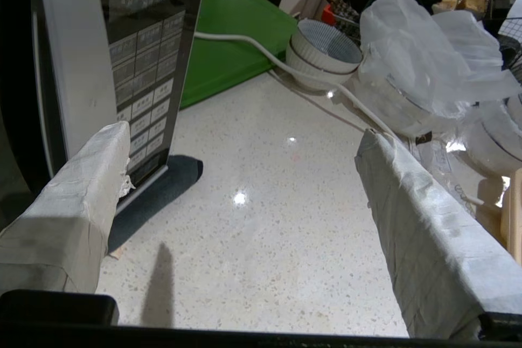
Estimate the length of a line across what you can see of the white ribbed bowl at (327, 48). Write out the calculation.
Actual size ≈ 10.3 cm
Endpoints: (296, 30), (357, 66)
Size in pixels = √((357 - 296)² + (66 - 30)²) = 71 px
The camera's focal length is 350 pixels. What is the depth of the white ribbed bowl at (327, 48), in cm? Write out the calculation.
Depth = focal length · actual size / size in pixels = 350 · 10.3 / 71 = 50.8 cm
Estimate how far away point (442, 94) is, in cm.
45.6
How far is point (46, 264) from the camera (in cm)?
7.1
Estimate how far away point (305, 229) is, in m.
0.391
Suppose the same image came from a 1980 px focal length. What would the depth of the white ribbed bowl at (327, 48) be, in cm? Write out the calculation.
Depth = focal length · actual size / size in pixels = 1980 · 10.3 / 71 = 287.2 cm
